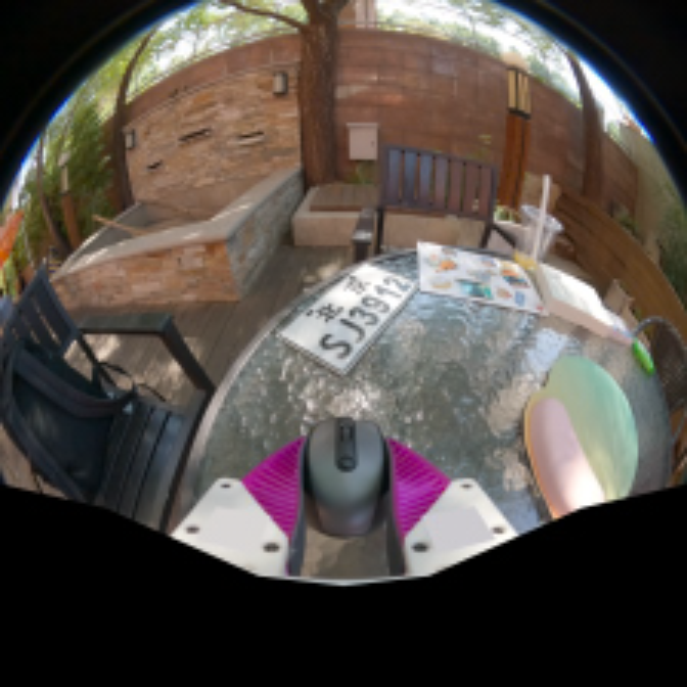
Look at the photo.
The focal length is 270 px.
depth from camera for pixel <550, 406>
0.191 meters

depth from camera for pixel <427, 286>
0.345 meters

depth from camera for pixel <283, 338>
0.279 meters

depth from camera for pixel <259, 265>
1.704 meters

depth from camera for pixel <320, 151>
2.253 meters

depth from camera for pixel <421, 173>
0.843 meters

